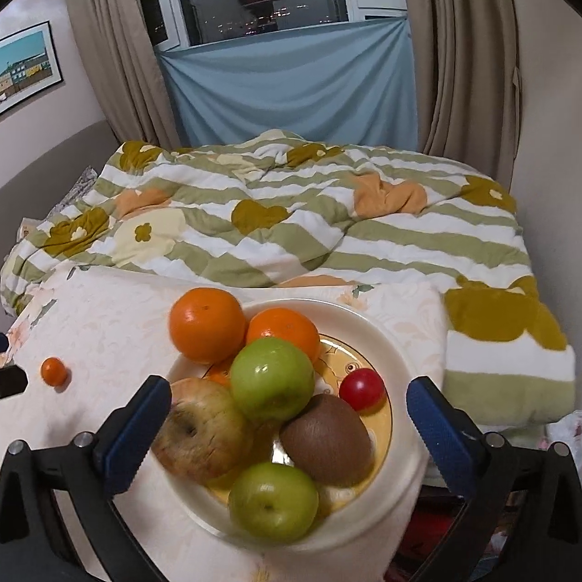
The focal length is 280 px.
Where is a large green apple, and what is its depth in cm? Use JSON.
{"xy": [272, 374], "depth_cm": 14.7}
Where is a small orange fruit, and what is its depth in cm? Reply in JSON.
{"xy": [206, 319], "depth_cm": 18.9}
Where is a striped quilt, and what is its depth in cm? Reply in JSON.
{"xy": [275, 209], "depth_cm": 71.3}
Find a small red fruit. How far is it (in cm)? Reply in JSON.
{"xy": [361, 388], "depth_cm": 18.3}
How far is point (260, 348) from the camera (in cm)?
16.1
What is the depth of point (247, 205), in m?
0.697
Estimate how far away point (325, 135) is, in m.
1.241
